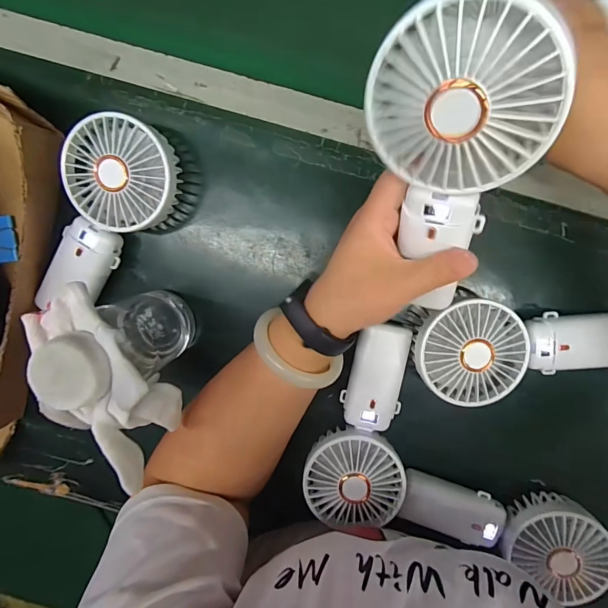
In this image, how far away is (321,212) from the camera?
1.117 ft

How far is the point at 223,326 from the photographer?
1.275 feet

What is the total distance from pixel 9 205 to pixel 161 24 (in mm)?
221

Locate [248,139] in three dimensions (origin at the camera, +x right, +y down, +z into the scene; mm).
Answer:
(-48, -140, 328)

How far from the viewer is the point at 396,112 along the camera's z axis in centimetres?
19.6

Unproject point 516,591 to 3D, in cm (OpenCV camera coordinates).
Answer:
(12.8, 17.3, 23.2)

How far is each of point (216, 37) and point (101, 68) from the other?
0.119 meters

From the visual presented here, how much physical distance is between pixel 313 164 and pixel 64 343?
0.756 ft

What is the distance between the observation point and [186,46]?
0.377 m

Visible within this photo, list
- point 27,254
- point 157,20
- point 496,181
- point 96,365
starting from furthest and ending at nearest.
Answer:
point 157,20
point 27,254
point 96,365
point 496,181

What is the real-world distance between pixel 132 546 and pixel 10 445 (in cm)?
21.4

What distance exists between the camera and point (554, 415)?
46.3 cm

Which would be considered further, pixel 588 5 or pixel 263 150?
pixel 263 150

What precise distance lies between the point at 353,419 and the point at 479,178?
0.223 meters

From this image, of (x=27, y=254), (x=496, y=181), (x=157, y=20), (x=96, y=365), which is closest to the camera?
(x=496, y=181)

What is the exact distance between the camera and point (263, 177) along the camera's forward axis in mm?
333

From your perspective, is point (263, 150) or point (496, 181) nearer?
point (496, 181)

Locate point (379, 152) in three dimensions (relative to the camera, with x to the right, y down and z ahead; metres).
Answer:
(0.041, -0.083, 0.210)

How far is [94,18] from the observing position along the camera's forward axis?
13.90 inches

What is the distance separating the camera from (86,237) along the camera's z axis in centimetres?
32.3

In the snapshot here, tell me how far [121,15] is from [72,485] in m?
0.456

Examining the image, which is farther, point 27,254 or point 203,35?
point 203,35

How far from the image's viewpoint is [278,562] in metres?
0.259
